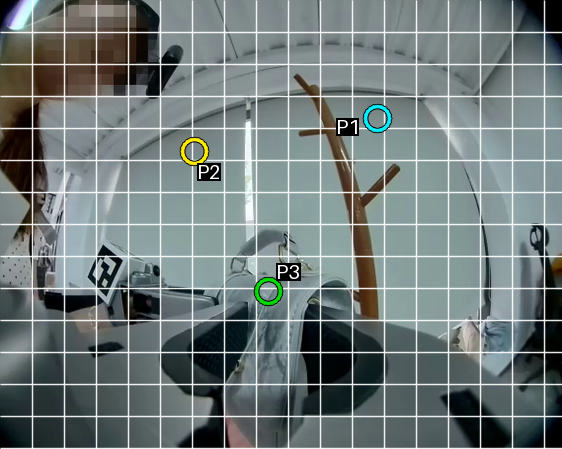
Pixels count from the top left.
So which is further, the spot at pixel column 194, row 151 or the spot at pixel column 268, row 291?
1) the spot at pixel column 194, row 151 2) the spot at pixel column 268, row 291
1
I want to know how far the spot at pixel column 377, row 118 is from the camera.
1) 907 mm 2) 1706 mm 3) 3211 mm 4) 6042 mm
1
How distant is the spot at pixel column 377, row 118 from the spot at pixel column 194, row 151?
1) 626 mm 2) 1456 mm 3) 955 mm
2
